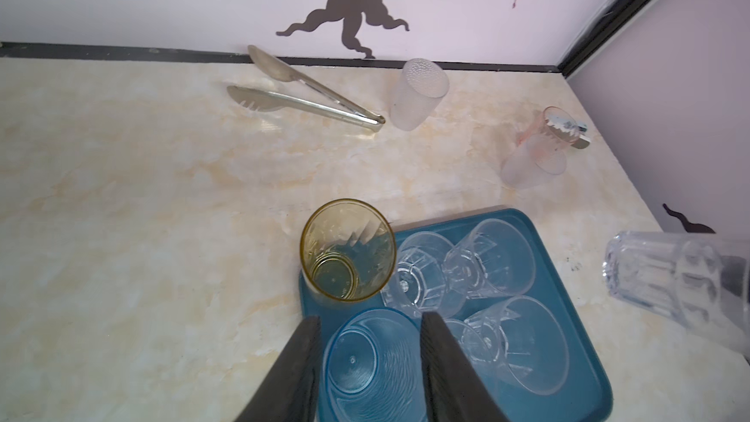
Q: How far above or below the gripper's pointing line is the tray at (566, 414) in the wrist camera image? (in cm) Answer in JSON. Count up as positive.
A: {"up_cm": -32.7}
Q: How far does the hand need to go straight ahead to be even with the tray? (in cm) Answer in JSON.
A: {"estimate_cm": 12.9}
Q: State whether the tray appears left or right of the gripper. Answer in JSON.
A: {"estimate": "right"}
